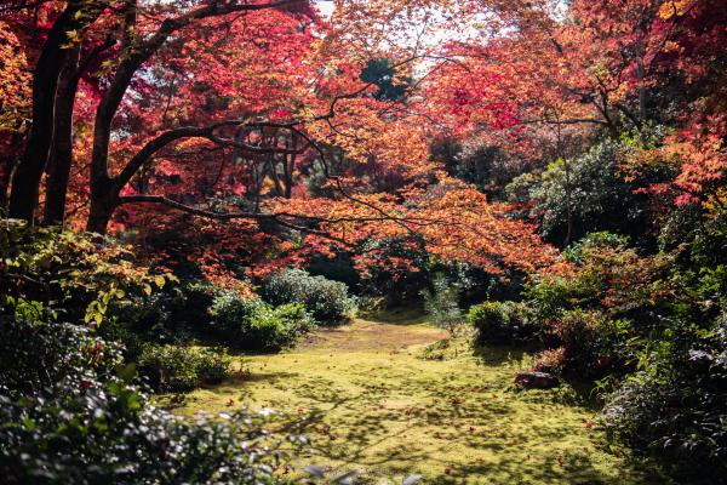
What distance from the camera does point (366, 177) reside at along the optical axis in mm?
26125

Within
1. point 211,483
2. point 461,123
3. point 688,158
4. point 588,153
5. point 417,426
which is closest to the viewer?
point 211,483

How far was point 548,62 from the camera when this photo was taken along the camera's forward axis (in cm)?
1117

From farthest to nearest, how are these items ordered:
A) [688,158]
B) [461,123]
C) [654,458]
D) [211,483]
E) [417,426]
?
[461,123] → [688,158] → [417,426] → [654,458] → [211,483]

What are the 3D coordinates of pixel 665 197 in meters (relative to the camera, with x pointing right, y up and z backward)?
(5.75, 0.86, -10.17)

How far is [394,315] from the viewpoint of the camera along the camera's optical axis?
16281mm

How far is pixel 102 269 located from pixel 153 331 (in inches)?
236

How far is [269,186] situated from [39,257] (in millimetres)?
23595

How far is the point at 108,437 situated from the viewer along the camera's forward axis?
2207mm

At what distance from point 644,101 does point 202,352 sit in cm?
1303

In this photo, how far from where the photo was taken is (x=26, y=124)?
317 inches

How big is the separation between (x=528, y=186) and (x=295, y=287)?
826cm

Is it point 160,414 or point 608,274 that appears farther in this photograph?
point 608,274

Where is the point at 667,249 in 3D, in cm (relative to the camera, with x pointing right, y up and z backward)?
(534, -12, -940)

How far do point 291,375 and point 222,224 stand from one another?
5.29 metres

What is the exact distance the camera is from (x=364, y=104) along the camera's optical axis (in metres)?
11.2

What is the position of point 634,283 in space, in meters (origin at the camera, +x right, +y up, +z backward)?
(3.48, -0.52, -6.87)

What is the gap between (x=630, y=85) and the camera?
1513cm

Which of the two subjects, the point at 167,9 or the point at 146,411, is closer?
the point at 146,411

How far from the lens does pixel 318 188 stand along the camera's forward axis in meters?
26.5

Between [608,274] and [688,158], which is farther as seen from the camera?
[688,158]

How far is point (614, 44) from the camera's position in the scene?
14312mm

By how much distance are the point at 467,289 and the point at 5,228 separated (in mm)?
12737
